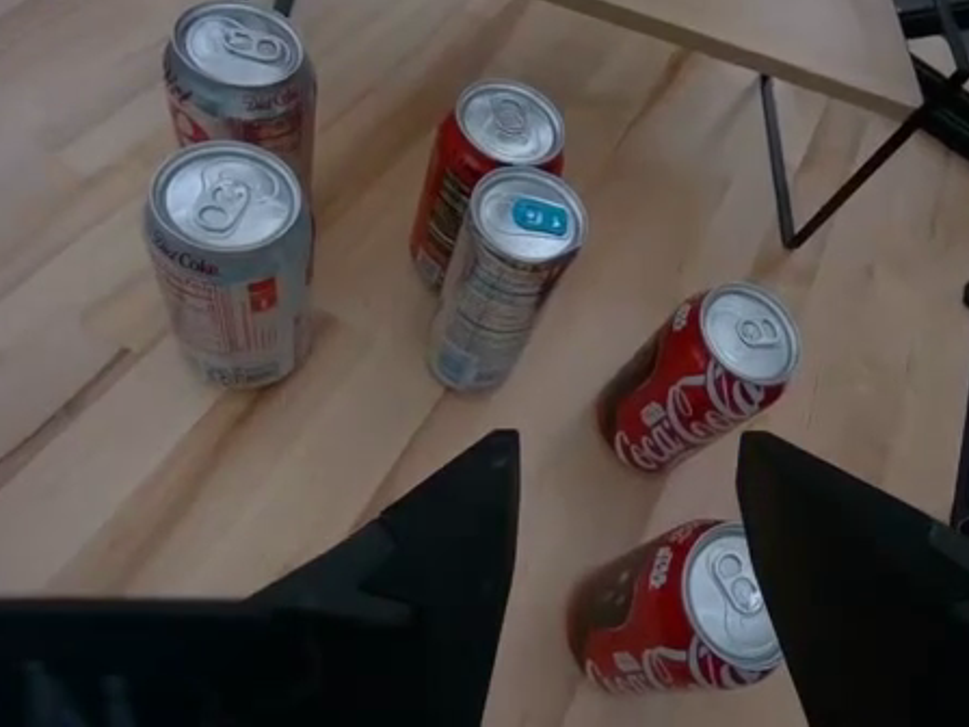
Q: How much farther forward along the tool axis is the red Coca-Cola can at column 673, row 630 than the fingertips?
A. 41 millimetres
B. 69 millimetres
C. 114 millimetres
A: C. 114 millimetres
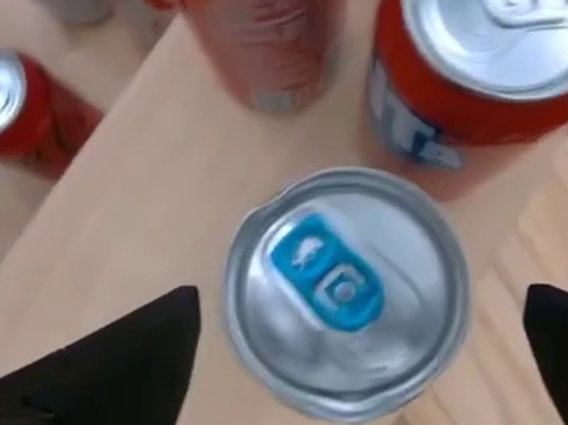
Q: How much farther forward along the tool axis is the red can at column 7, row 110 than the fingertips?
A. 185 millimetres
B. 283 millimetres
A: A. 185 millimetres
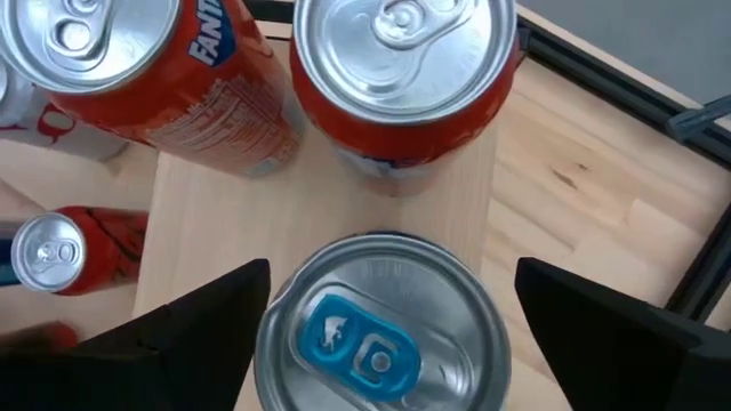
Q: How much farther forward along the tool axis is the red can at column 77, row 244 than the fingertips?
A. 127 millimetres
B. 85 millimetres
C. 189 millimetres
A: A. 127 millimetres
